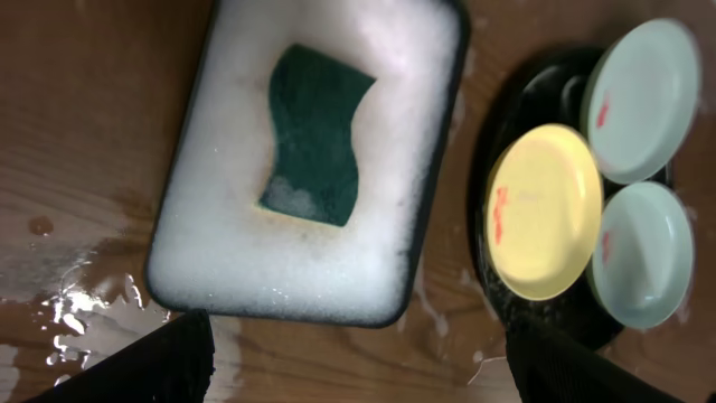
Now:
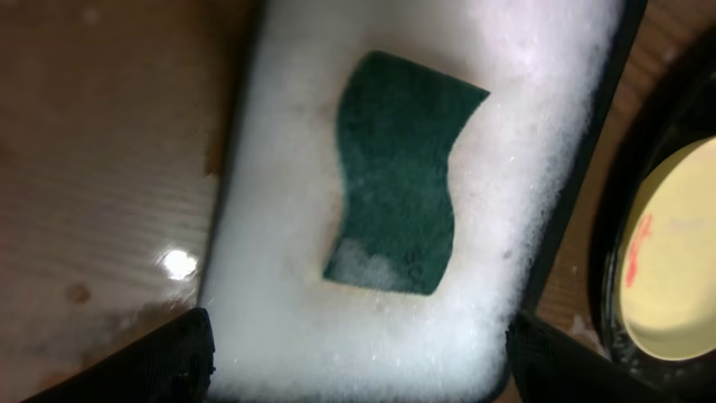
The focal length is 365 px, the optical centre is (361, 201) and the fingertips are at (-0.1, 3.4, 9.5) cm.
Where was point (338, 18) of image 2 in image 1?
[271, 20]
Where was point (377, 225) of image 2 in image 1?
[300, 167]
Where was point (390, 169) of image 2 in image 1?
[308, 126]
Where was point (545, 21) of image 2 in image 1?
[411, 40]
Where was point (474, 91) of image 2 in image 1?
[366, 76]
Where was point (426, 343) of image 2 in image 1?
[342, 266]
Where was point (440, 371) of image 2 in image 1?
[354, 291]
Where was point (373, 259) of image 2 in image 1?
[297, 192]
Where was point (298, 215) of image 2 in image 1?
[239, 158]
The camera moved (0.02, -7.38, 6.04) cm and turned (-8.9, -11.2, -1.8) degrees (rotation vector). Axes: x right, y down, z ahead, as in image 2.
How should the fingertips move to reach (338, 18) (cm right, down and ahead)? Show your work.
Match in image 1: (271, 20)
Lens distortion: small
Without the rotation = (271, 20) rotated by (8.9, 11.2, 1.8) degrees = (346, -53)
Disparity in y = -53 - 18 = -71 px
Pixels from centre = -53 - 201 = -254 px
Depth = (focal length * move down - pixels from centre * move ahead) / disparity = (365 * (-7.38) - (-254) * 6.04) / (-71) = (-2693.7 - (-1534.16)) / (-71) = -1159.54 / (-71) = 16.3 cm
Right of the camera = (x - centre x) * depth / focal length = (338 - 361) * 16.3 / 365 = -1.0 cm
Down from the camera = (y - centre y) * depth / focal length = (18 - 201) * 16.3 / 365 = -8.2 cm
Offset = (right, down, depth) - fingertips = (-1.0, -8.2, 16.3) - (-0.1, 3.4, 9.5) = (-0.9, -11.6, 6.8) cm
If I closed now, would that point be between the fingertips? no
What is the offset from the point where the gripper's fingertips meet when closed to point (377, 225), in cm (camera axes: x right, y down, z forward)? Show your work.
Match in image 1: (300, 167)
Lens distortion: small
Without the rotation = (300, 167) rotated by (8.9, 11.2, 1.8) degrees = (373, 108)
Disparity in y = 108 - 225 = -117 px
Pixels from centre = 108 - 201 = -93 px
Depth = (focal length * move down - pixels from centre * move ahead) / disparity = (365 * (-7.38) - (-93) * 6.04) / (-117) = (-2693.7 - (-561.72)) / (-117) = -2131.98 / (-117) = 18.2 cm
Right of the camera = (x - centre x) * depth / focal length = (377 - 361) * 18.2 / 365 = 0.8 cm
Down from the camera = (y - centre y) * depth / focal length = (225 - 201) * 18.2 / 365 = 1.2 cm
Offset = (right, down, depth) - fingertips = (0.8, 1.2, 18.2) - (-0.1, 3.4, 9.5) = (0.9, -2.2, 8.7) cm
If I closed now, would that point be between the fingertips? no
